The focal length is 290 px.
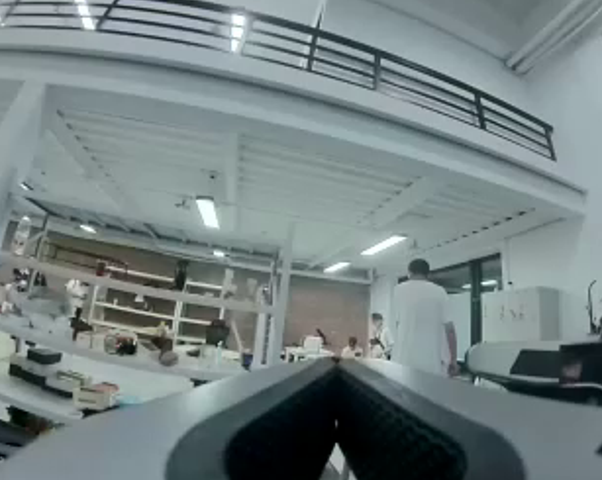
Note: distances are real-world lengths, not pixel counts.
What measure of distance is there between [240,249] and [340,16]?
2.854 m

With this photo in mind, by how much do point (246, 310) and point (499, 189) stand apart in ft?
7.842

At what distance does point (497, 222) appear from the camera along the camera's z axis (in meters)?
3.775

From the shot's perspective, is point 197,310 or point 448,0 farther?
point 197,310

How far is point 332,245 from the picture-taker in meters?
5.581

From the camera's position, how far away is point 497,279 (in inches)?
161.51

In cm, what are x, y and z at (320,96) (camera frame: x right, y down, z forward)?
(13.2, -104.7, 200.9)

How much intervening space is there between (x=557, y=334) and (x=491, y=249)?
1.626 meters

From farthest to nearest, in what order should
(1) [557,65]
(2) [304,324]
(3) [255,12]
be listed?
(2) [304,324], (1) [557,65], (3) [255,12]

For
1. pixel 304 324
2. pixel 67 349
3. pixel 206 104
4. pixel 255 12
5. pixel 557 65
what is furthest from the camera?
pixel 304 324

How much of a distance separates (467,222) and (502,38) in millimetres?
2836

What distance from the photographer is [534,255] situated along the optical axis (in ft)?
10.519

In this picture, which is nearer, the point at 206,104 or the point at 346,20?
the point at 206,104

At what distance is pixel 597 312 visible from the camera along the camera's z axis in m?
2.183

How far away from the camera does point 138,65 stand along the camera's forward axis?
5.985 feet

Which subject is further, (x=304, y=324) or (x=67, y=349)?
(x=304, y=324)

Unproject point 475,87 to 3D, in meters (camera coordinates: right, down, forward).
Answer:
(1.976, -1.731, 2.764)

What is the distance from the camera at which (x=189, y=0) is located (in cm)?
223.4

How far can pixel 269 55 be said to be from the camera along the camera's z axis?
235.5 cm

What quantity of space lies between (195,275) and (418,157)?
6.073m

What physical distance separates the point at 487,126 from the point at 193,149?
321.9 cm

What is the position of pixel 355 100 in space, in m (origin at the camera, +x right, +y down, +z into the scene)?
(0.397, -1.031, 2.016)

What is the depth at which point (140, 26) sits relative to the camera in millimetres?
2144
